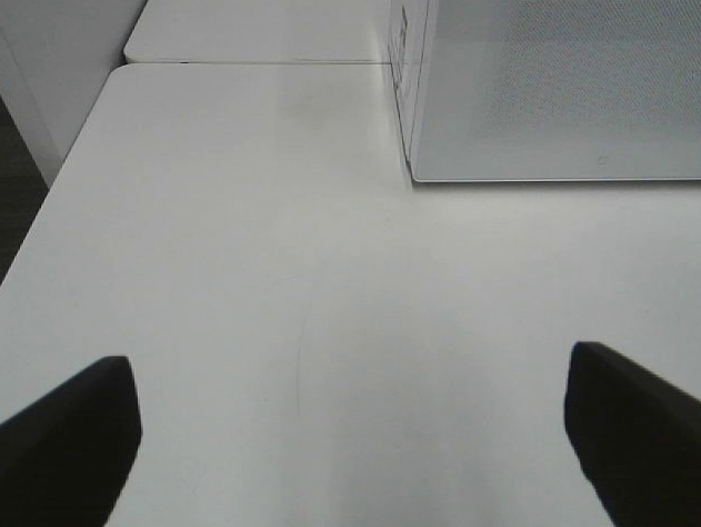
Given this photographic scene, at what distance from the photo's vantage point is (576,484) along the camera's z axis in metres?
0.358

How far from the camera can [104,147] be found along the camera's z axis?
1.877 ft

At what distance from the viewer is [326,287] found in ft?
1.499

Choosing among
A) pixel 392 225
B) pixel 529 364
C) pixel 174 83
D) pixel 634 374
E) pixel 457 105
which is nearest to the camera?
pixel 634 374

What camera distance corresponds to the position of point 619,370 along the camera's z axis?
0.339ft

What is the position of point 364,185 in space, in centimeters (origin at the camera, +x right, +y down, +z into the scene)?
(1.4, -7.8, 54.1)

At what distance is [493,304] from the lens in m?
0.449

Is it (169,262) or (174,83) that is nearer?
(169,262)

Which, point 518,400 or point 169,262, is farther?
point 169,262

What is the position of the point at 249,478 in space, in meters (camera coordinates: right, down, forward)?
(-0.064, 0.136, 0.355)

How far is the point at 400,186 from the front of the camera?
0.543 meters

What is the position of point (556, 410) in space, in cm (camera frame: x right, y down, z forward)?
(14.3, 10.2, 39.0)

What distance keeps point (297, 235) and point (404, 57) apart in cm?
21.2

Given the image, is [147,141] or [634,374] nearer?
[634,374]

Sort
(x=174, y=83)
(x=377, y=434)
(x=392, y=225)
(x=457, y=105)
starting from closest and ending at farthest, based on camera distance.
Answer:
(x=377, y=434) → (x=457, y=105) → (x=392, y=225) → (x=174, y=83)

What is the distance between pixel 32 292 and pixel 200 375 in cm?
16.5

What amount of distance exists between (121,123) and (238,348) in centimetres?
32.9

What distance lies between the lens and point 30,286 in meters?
0.452

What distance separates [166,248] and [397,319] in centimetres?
21.2

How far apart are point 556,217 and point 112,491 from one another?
0.480 metres

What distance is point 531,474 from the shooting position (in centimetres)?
36.1

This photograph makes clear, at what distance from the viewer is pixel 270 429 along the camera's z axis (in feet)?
1.235

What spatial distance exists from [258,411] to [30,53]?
14.90 inches
